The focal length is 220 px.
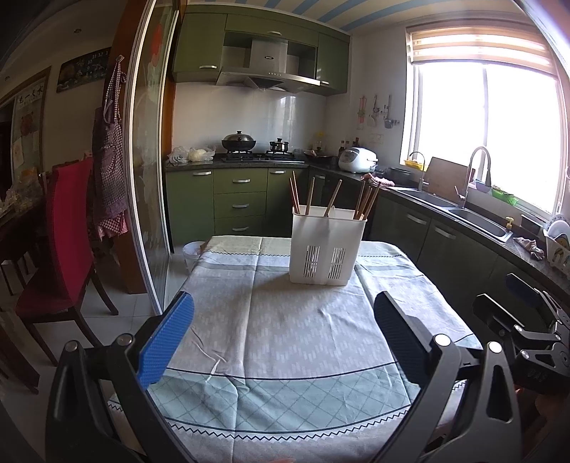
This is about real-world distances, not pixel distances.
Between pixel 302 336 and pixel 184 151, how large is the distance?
1.873 meters

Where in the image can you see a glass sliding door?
(150,178)

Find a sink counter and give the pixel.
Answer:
[463, 214]

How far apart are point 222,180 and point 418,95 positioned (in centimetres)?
187.5

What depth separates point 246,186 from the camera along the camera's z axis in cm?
183.4

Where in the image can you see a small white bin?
[194,254]

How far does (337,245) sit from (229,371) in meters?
0.300

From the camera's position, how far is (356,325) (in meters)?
0.357

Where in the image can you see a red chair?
[68,228]

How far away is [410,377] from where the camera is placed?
0.208 feet

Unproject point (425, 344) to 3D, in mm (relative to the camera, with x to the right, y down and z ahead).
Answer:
(55, 43, 64)

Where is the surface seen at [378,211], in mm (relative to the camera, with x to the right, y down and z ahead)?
(578, -137, 1245)

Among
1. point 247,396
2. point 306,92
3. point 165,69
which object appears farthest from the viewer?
point 306,92

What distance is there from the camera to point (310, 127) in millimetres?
2367

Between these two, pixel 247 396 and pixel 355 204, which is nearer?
pixel 247 396

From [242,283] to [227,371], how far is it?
0.215 m

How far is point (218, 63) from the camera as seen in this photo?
1414 millimetres

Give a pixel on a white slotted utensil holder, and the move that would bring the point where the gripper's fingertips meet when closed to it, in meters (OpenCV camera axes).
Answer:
(327, 246), offset (0.086, -0.009, 0.295)

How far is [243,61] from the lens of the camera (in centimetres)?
174.6

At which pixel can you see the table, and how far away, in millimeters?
(285, 356), 295 millimeters

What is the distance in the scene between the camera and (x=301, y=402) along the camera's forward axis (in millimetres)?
224

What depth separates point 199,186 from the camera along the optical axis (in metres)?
1.672

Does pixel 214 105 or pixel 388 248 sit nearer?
pixel 388 248
